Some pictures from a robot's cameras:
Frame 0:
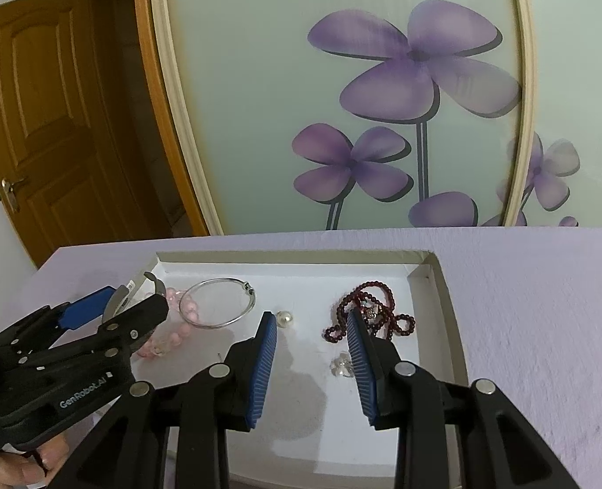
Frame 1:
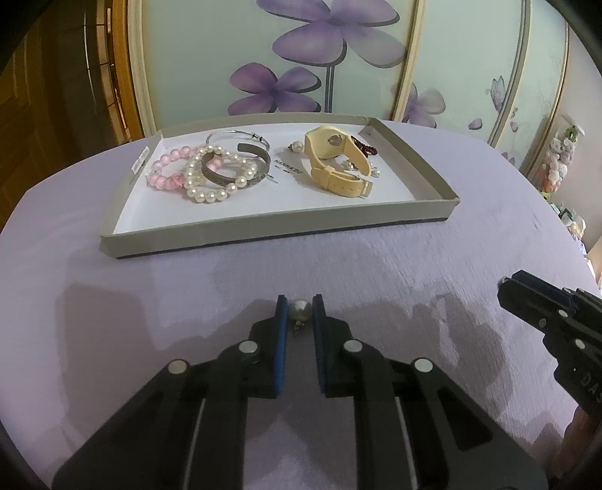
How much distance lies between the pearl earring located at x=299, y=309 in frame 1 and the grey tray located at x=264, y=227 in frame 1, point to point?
Approx. 2.3 in.
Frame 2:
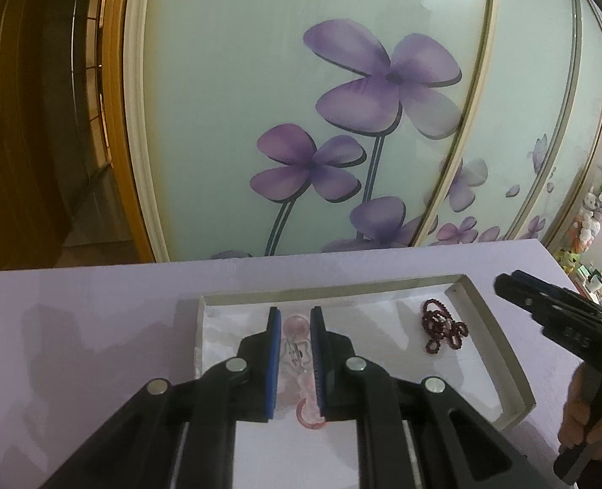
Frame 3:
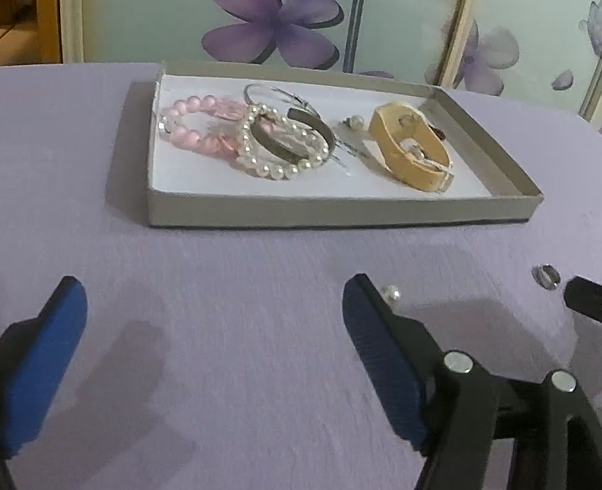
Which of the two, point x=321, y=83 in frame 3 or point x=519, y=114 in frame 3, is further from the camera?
Point x=519, y=114 in frame 3.
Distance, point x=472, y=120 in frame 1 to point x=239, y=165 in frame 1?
Approx. 47.9 in.
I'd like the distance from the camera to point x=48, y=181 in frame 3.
Approx. 8.6 in.
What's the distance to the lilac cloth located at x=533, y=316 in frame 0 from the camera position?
Approx. 6.4 in.
